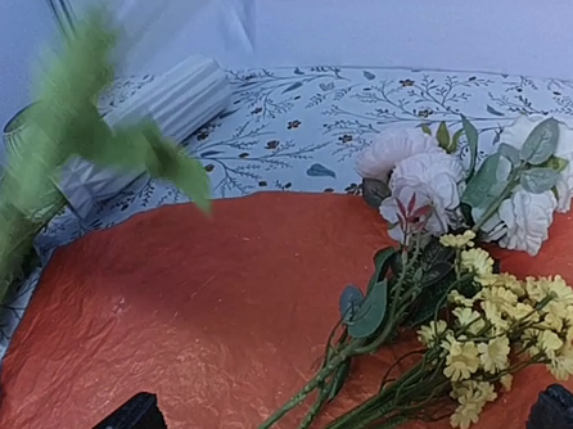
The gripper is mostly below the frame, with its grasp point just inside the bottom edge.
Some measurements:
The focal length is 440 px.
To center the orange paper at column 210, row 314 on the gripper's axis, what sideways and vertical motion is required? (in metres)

left 0.092 m, down 0.109 m

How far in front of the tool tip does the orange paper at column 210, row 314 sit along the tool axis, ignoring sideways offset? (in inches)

6.4 in

